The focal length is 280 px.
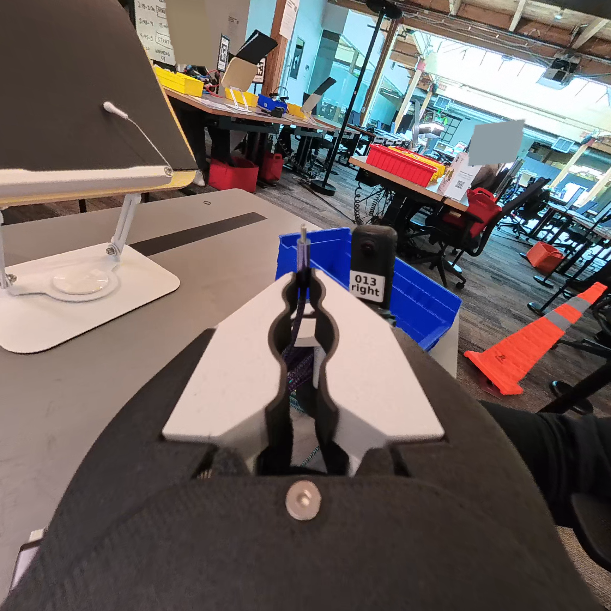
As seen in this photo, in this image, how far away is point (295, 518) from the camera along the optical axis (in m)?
0.048

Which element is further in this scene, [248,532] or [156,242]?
[156,242]

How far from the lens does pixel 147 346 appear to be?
0.364m

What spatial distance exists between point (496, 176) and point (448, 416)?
127.11 inches

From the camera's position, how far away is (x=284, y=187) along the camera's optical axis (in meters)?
3.578

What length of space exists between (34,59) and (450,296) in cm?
63.9

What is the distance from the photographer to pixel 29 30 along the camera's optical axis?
0.291 m

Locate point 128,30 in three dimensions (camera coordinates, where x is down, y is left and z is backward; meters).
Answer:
(-0.375, 0.239, -0.383)

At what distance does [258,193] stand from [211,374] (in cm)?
330.3

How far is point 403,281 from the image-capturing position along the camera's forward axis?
0.574m

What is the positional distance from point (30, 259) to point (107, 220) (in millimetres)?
172

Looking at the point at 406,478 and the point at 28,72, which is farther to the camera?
the point at 28,72

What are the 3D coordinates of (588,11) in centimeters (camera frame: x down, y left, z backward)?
(-283.0, -272.0, -270.2)

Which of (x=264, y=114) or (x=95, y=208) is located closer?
(x=95, y=208)

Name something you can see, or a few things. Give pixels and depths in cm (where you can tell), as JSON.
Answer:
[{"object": "purple USB-C cable", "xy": [302, 254]}, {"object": "blue bin", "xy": [417, 305], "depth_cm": 56.3}]

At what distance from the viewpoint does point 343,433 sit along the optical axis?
0.070m

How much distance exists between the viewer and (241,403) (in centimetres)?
7.1

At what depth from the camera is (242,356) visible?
8.4cm
